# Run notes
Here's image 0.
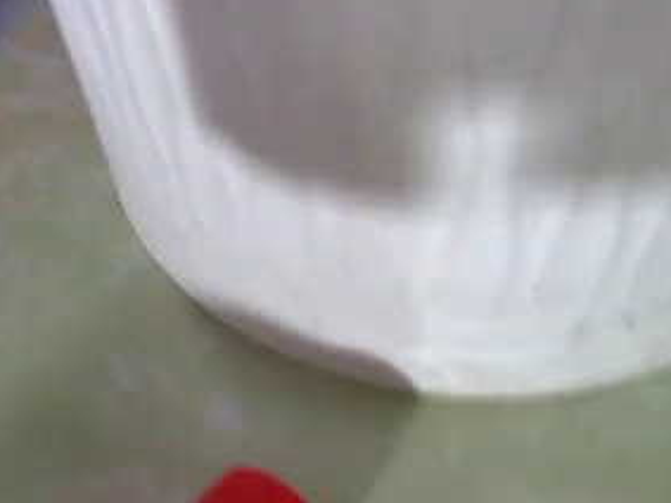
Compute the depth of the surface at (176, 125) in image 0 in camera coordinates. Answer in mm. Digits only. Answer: 182
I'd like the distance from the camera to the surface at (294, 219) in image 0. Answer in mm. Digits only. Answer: 184
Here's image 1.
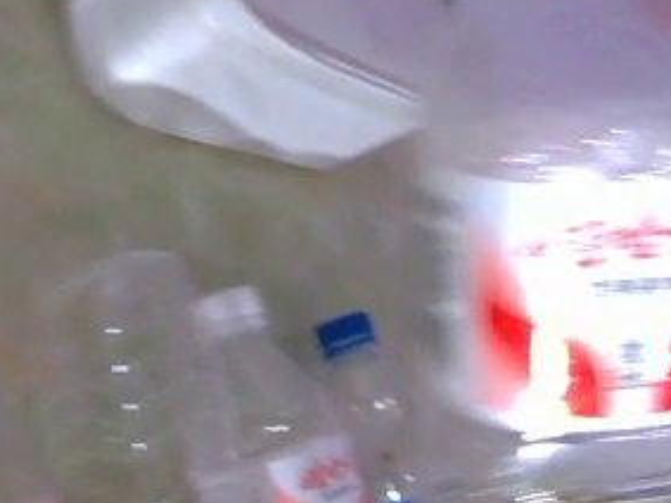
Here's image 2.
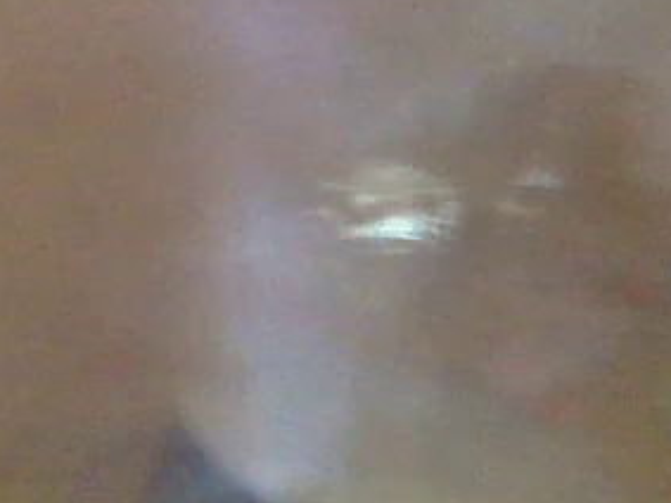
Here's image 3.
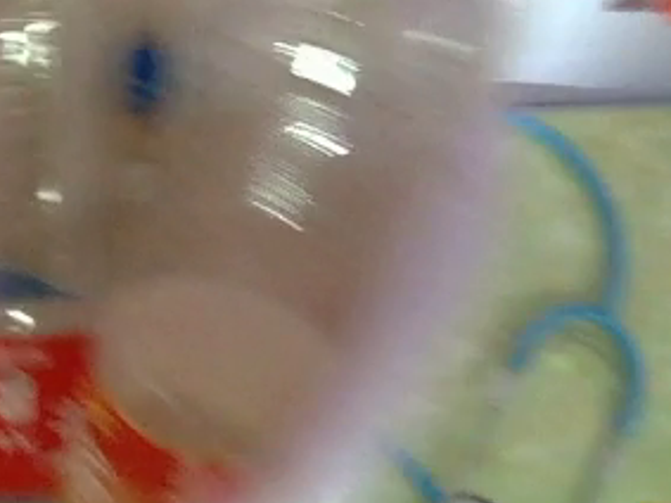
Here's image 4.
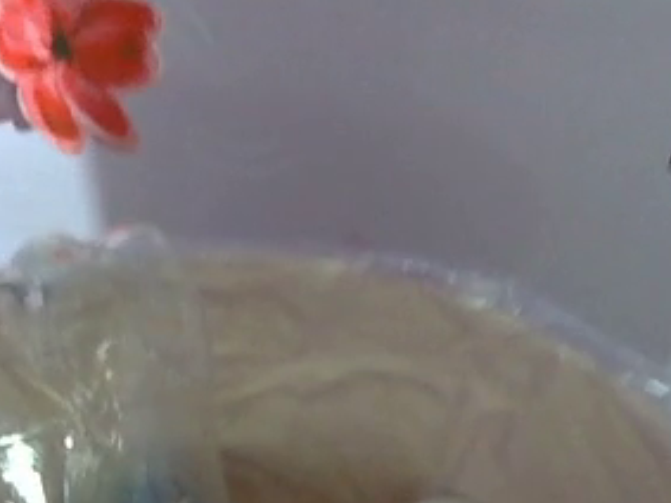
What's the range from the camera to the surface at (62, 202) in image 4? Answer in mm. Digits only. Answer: 427
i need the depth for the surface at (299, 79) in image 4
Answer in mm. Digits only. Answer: 360
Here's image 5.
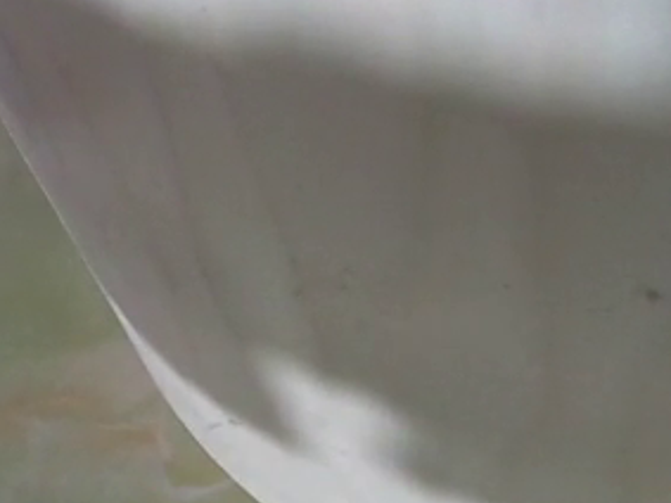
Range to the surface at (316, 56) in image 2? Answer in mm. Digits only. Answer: 251
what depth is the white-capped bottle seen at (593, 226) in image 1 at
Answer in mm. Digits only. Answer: 166
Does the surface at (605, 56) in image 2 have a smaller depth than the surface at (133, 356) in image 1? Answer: Yep.
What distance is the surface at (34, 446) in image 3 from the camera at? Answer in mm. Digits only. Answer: 259
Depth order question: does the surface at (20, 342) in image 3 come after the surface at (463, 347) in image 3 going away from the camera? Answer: Nope.
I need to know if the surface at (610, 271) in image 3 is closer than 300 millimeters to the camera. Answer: Nope.
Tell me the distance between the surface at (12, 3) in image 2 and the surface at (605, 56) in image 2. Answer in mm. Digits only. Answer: 164
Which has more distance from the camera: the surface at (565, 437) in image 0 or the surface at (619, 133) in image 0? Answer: surface at (565, 437) in image 0
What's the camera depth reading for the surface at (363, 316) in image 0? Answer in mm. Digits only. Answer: 208
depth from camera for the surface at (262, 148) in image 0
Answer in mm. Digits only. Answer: 174
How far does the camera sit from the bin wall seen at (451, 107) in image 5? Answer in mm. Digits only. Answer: 58
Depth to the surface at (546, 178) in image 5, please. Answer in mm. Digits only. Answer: 60
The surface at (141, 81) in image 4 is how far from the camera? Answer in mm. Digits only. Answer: 364
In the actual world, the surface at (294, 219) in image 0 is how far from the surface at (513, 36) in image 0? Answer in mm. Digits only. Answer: 61
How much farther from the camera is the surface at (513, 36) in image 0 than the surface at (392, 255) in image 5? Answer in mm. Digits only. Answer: 70
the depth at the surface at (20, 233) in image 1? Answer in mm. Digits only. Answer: 369
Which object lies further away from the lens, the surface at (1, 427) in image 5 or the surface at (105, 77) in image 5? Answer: surface at (1, 427) in image 5
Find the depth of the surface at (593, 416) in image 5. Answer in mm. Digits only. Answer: 82
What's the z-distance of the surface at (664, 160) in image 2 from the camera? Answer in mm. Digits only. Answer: 263
